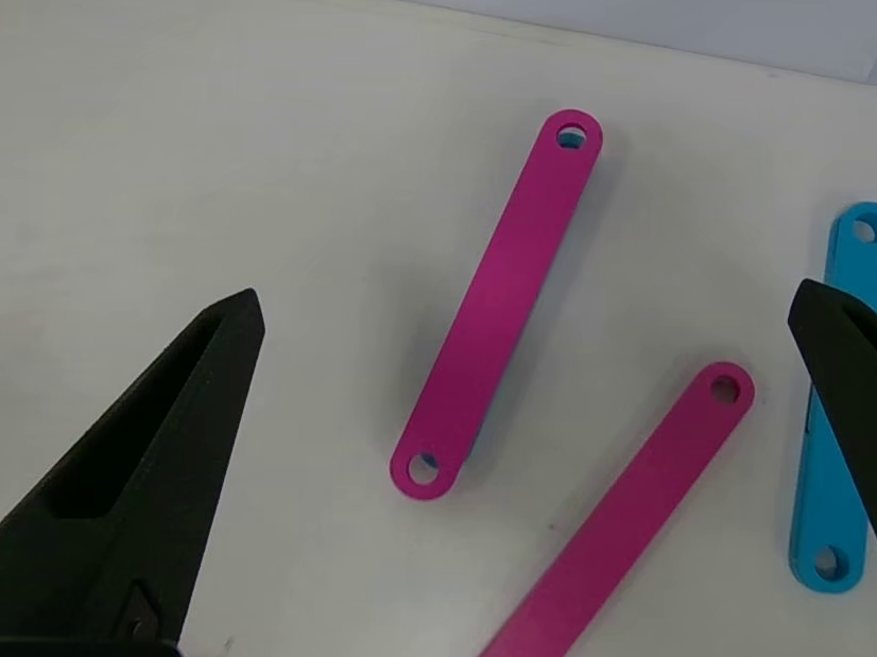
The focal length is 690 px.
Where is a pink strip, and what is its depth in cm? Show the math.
Location: (532, 642)
Edges: (585, 520), (636, 559)
Size in pixels = sqrt((636 - 585)**2 + (559 - 520)**2) = 64 px
Actual size ~ 1.8 cm
Distance from the camera = focal length * actual size / size in pixels = 690 * 1.8 / 64 = 19.4 cm
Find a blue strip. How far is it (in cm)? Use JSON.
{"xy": [829, 533], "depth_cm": 19.5}
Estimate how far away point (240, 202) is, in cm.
23.7
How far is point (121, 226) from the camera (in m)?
0.239
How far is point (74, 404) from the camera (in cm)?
22.9
